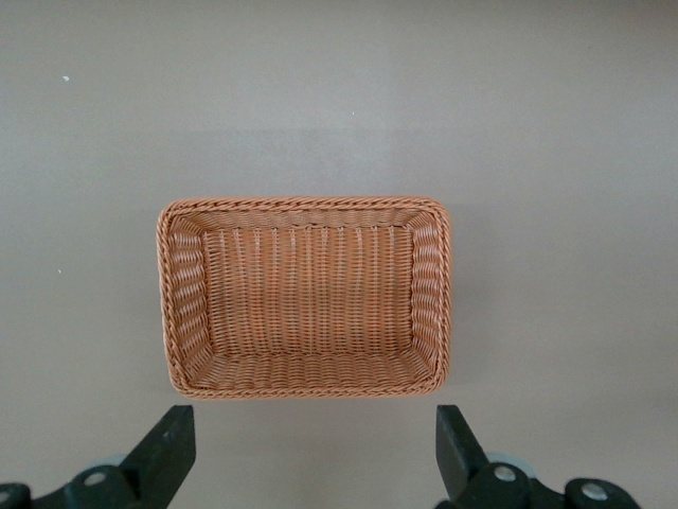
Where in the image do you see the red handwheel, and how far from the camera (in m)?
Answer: not found
How far off is the spot at (548,127) from whoever took this picture in m?
Answer: 0.529
